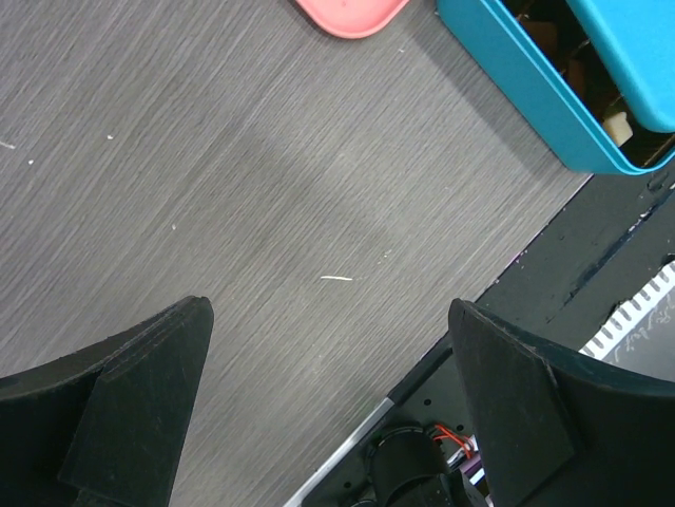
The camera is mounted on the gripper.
- How far is the smooth teal lid at <631, 34> from the end of the gripper fingers? (in millimeters)
- 229 millimeters
- How far across, left or right, is the pink tray at <343, 18> from the jaws? (in millimeters)
- 8 millimeters right
- how far is the pink tray at <343, 18> in front of gripper along the direction its pointing
(in millimeters)
- 216 millimeters
